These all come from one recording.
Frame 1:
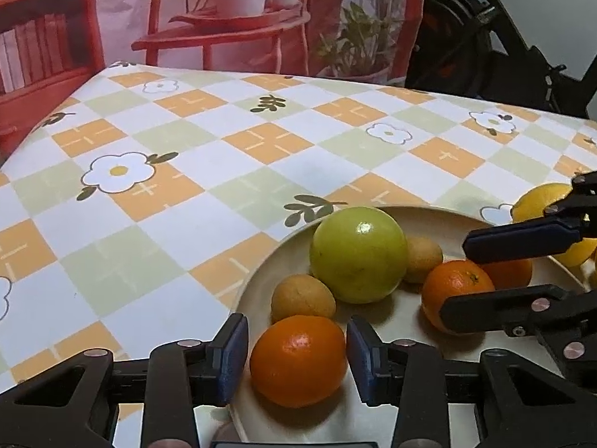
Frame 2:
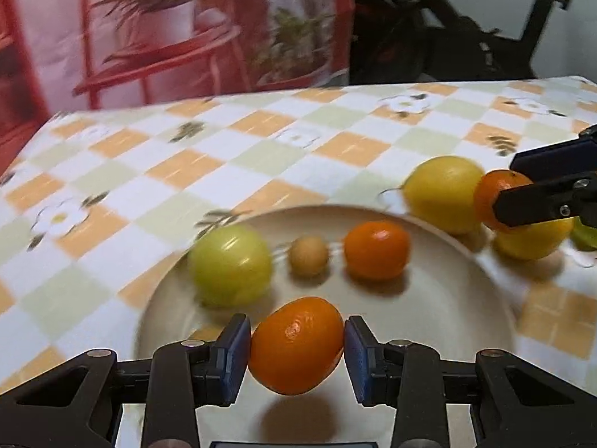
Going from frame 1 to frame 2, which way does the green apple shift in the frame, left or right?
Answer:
left
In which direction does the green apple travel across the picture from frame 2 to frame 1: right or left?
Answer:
right
